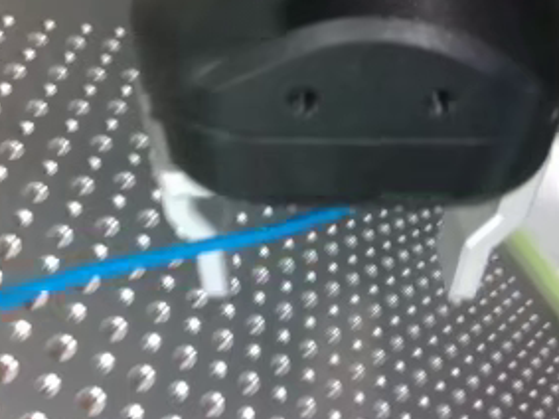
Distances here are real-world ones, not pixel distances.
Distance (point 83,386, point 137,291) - 42 mm
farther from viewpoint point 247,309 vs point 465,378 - point 465,378
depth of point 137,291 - 223 mm
